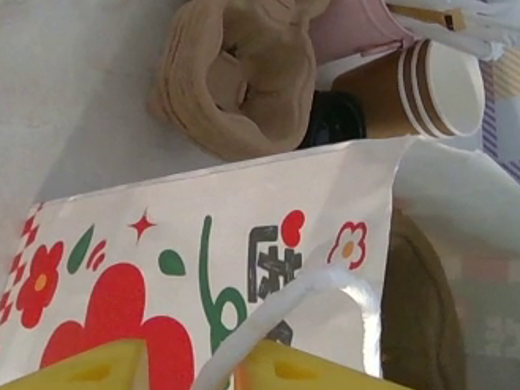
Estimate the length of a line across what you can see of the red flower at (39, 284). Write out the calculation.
Actual span ≈ 4.5 cm
Endpoints: (23, 324), (57, 241)
Span in the image = √((57 - 23)² + (324 - 241)²) = 90 px
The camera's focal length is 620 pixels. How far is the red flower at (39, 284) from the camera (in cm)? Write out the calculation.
Depth = focal length × actual span / span in the image = 620 × 4.5 / 90 = 31.0 cm
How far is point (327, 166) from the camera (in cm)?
17.9
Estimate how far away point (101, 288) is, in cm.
25.3
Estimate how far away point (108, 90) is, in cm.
43.0
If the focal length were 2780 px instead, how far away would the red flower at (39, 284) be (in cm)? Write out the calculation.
Depth = focal length × actual span / span in the image = 2780 × 4.5 / 90 = 139.0 cm
